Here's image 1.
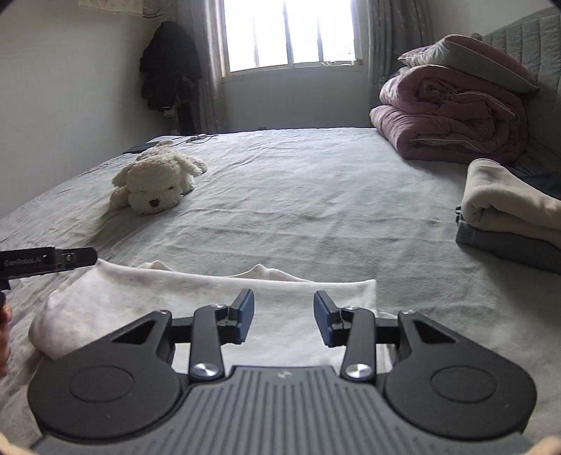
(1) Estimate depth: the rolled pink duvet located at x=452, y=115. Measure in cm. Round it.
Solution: ~61 centimeters
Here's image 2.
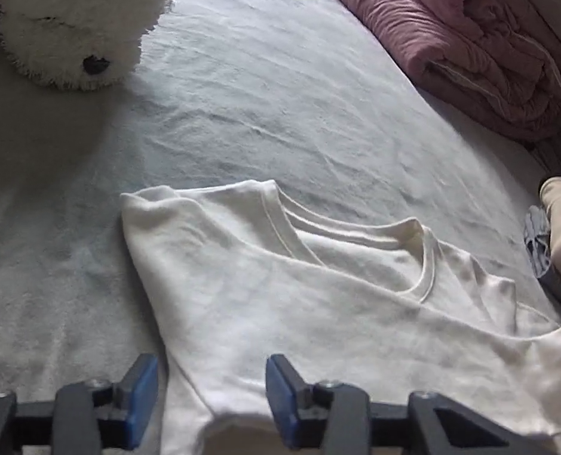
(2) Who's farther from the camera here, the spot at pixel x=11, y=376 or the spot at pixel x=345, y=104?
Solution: the spot at pixel x=345, y=104
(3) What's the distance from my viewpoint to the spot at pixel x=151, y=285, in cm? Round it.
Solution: ~20 centimeters
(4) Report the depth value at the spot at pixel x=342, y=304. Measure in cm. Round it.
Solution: ~25 centimeters
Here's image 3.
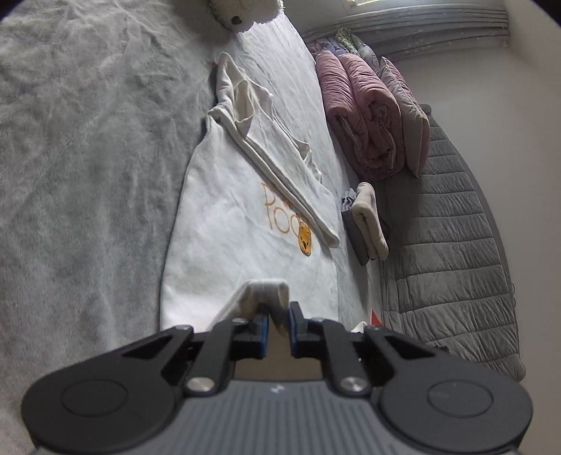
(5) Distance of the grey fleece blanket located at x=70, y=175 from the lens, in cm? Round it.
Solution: ~10 centimeters
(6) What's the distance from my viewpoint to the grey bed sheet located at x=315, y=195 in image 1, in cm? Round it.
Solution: ~47 centimeters
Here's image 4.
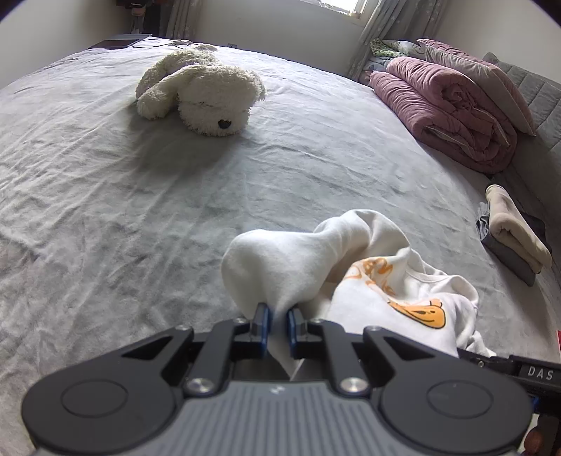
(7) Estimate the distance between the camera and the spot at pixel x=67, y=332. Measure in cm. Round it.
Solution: ~14 centimeters
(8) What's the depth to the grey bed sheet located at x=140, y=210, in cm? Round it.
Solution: ~24 centimeters
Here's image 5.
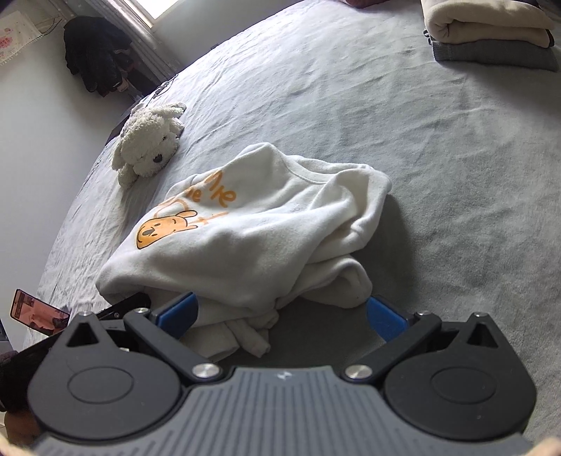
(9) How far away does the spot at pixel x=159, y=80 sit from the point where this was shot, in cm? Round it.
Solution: ~203 centimeters
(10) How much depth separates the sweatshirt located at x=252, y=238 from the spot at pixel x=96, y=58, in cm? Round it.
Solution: ~129 centimeters
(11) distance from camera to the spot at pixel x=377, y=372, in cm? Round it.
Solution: ~6 centimeters
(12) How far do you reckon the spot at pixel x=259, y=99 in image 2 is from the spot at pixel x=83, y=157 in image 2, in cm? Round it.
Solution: ~21 centimeters
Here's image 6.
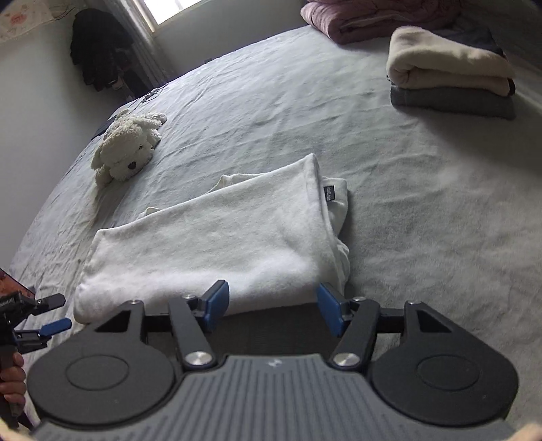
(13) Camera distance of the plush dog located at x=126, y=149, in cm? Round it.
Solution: ~46 centimeters
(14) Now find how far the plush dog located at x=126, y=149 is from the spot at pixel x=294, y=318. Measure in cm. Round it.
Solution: ~50 centimeters
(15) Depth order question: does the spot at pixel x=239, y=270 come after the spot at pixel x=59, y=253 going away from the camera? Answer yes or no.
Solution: no
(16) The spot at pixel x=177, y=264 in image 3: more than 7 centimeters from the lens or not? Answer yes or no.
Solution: yes
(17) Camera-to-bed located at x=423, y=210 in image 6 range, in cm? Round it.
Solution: ~20 centimeters
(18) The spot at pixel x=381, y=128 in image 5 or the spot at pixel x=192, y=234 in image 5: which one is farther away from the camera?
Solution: the spot at pixel x=381, y=128 in image 5
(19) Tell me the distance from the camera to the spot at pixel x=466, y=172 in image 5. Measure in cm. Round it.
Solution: ~17 centimeters
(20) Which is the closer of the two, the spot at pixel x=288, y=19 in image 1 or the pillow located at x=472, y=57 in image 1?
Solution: the pillow located at x=472, y=57 in image 1
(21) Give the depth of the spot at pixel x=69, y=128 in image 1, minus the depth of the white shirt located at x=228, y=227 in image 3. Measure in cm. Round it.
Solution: 112 centimeters
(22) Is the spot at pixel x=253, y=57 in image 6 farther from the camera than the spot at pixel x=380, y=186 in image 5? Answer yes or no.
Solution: yes
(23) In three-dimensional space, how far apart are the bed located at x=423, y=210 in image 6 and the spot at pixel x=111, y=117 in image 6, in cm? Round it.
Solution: ~184 centimeters
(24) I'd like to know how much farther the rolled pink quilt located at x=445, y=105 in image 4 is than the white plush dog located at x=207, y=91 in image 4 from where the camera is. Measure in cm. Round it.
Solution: ~34 centimeters
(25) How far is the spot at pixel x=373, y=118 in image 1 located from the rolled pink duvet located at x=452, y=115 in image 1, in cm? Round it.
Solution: ~50 centimeters
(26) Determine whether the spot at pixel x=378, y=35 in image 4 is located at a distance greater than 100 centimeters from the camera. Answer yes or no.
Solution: yes
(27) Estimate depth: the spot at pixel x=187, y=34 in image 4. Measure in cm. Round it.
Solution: ~161 centimeters
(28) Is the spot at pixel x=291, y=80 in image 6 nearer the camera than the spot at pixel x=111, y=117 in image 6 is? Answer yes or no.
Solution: yes
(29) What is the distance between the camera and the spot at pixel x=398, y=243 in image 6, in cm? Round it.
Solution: ~19 centimeters
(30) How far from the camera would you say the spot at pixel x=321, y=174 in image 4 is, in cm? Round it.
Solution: ~37 centimeters
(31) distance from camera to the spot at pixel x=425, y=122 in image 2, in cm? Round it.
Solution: ~64 centimeters
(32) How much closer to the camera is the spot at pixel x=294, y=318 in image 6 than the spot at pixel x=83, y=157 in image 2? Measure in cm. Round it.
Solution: 6 centimeters
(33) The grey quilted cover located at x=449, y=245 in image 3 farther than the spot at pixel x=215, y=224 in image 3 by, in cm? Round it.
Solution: ~77 centimeters
